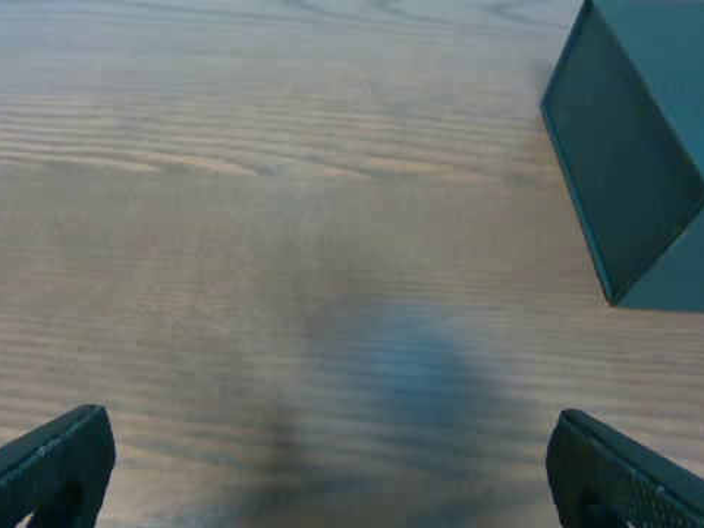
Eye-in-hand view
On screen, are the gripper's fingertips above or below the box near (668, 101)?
Below
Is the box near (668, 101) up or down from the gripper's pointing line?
Up
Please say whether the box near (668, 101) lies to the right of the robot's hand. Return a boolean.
True
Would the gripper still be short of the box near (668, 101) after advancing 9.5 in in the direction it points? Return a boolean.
False
